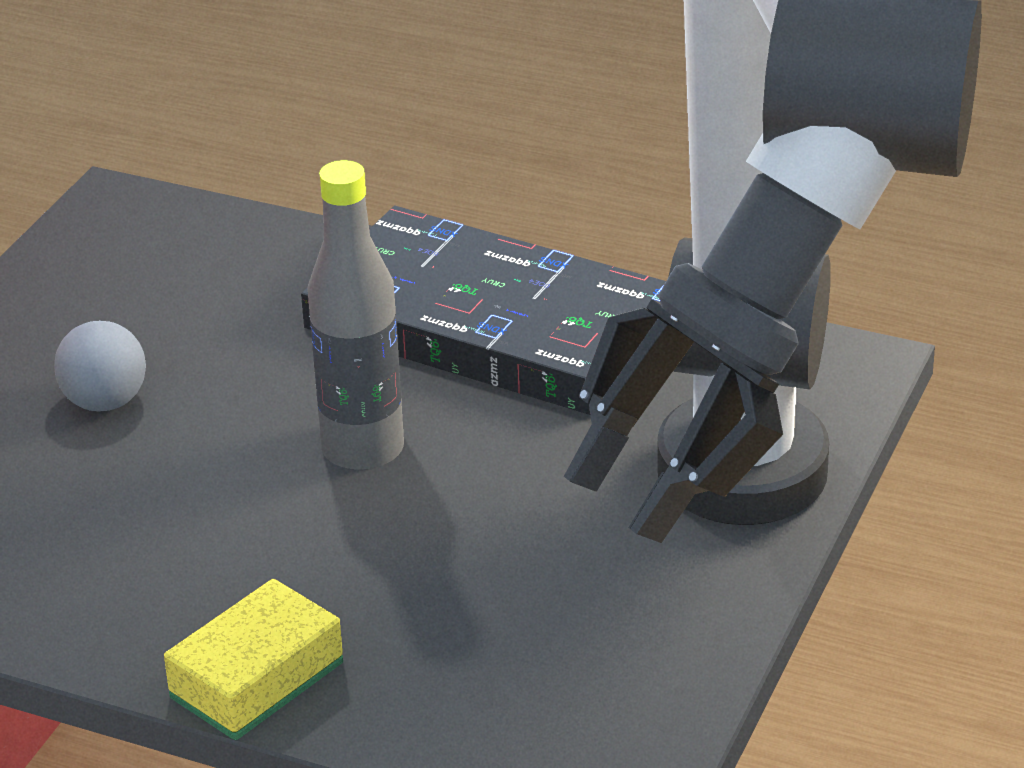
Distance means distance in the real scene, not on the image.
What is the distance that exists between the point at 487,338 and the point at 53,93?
1.89 meters

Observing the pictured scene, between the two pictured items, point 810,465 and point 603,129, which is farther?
point 603,129

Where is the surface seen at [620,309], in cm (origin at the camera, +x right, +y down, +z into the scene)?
(8.1, -5.6, 202.4)

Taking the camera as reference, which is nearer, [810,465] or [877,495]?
[810,465]

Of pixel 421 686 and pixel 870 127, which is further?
pixel 421 686

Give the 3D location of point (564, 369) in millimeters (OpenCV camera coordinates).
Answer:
(38, -11, 1964)

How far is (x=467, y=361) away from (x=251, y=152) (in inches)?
65.22

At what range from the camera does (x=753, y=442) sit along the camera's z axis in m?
1.38

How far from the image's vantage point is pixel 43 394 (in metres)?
2.01

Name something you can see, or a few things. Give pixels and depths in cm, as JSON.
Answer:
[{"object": "ball", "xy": [99, 366], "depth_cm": 195.1}, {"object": "sponge", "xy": [254, 658], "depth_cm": 171.4}]

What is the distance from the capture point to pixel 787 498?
185.7 cm

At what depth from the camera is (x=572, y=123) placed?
11.952 feet

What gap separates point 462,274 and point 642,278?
138 mm

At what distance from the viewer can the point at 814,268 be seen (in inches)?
55.22

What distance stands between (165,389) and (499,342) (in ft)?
0.83

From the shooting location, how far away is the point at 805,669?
2759 mm

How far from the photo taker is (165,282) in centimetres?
213.0

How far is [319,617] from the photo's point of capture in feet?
5.72
